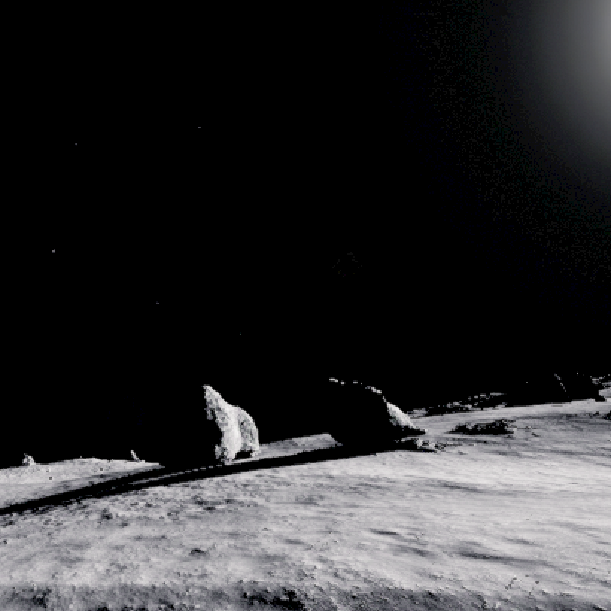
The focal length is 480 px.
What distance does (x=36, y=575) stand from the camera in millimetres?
8064

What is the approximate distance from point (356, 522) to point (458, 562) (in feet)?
12.6

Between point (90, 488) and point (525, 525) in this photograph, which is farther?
point (90, 488)

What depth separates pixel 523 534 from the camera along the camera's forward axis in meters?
9.43

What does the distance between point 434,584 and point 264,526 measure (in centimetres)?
572

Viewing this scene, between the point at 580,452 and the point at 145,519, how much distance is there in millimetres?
30018

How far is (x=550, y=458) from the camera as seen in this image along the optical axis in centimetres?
3107

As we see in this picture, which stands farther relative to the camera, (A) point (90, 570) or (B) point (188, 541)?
(B) point (188, 541)

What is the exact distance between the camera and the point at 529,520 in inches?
424

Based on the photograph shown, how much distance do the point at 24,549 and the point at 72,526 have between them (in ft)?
9.93

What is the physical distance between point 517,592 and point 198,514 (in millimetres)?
10460

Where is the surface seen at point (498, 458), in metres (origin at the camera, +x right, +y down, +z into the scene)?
(11.97, 9.96, 31.35)

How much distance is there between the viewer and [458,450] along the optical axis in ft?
114

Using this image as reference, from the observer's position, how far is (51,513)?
19.5 meters

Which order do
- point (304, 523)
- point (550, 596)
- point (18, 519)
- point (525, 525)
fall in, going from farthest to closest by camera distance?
1. point (18, 519)
2. point (304, 523)
3. point (525, 525)
4. point (550, 596)

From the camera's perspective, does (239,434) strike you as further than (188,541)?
Yes

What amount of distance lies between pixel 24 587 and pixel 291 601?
482cm

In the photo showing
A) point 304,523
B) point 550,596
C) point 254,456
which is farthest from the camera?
point 254,456

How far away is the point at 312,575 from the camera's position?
7.21 metres

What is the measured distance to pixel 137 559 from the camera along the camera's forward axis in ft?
29.2

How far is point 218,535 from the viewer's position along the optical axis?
10.7m

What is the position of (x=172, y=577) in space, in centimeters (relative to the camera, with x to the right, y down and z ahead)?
(-226, 460, 752)

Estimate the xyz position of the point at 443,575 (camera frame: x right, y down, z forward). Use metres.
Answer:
(1.99, 4.06, 7.11)
